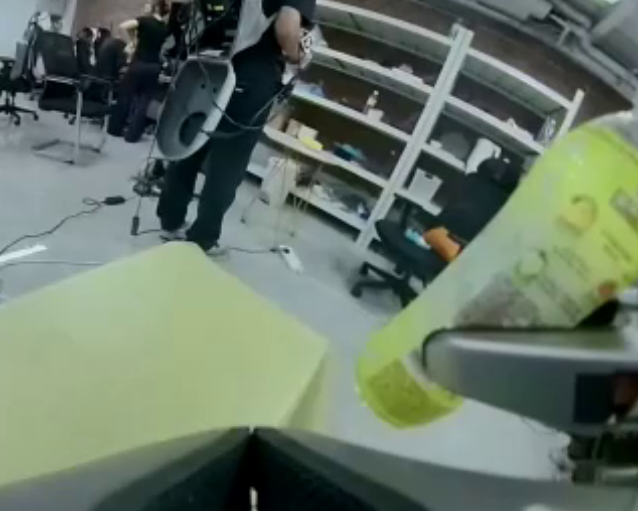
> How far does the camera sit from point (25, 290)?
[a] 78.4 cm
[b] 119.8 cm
a
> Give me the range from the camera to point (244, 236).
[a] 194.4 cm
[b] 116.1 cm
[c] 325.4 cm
a
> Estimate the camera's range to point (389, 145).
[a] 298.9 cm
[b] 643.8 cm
a
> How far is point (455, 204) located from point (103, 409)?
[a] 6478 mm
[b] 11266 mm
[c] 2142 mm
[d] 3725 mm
c
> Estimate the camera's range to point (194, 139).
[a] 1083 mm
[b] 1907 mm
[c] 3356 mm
a
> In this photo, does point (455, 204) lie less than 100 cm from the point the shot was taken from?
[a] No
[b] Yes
a
